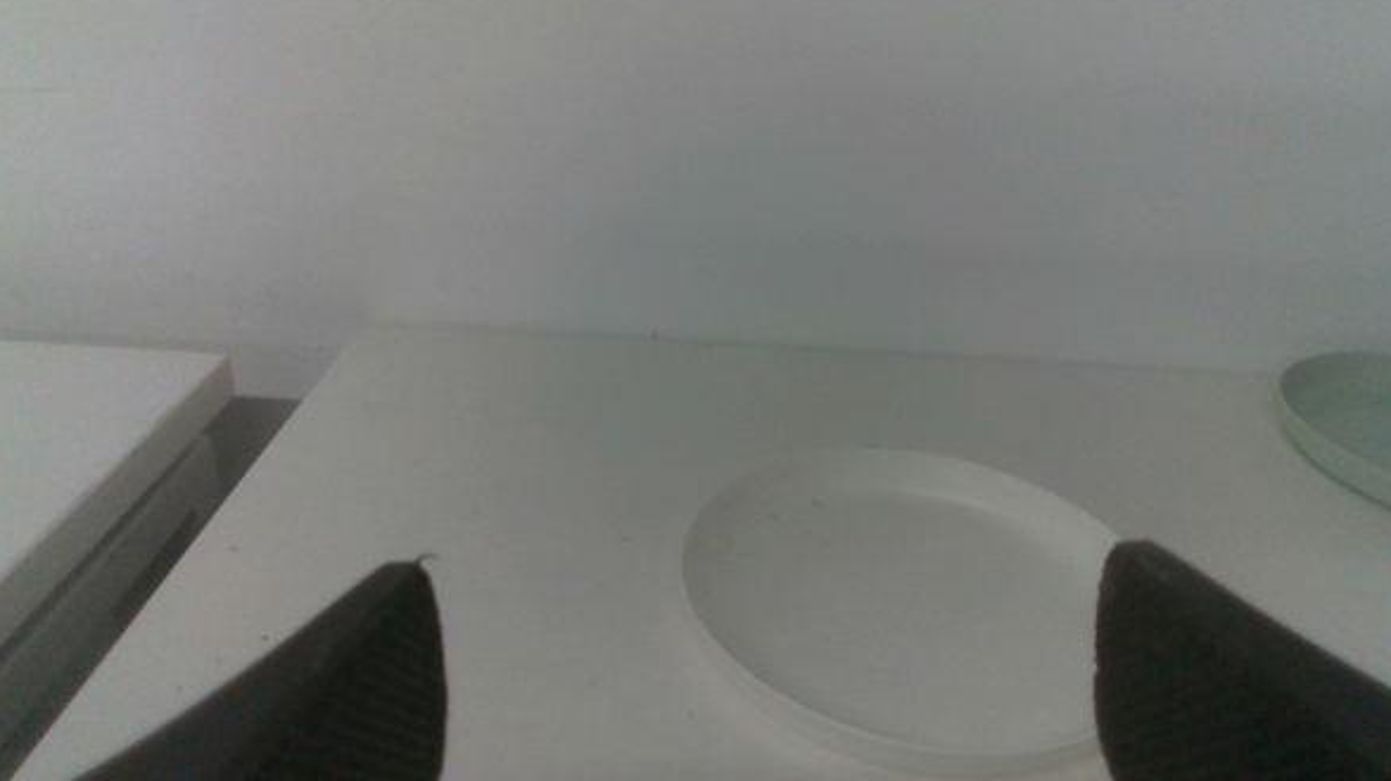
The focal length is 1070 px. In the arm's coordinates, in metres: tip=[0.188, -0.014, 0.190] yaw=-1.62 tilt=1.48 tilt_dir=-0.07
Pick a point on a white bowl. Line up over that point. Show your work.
White bowl: at (910, 599)
Spot straight below the gripper: below the image
Offset right in the image ≈ 0.089 m
Offset up in the image ≈ 0.252 m
Image right, in the arm's axes = (cos(yaw), sin(yaw)) = (cos(-1.62), sin(-1.62)) = (-0.049, -0.999)
Image up, in the arm's axes = (-sin(yaw), cos(yaw)) = (0.999, -0.049)
Move = offset right × image right + offset up × image up = 0.089 × (-0.049, -0.999) + 0.252 × (0.999, -0.049) = (0.247, -0.101) m
Target = tip + move = (0.188, -0.014) + (0.247, -0.101) = (0.435, -0.115) m
Length of the move = √(0.247² + (-0.101)²) = 0.267 m
Lined up to begin with (within 0.02 m)? 0.267 ≥ 0.02, so no
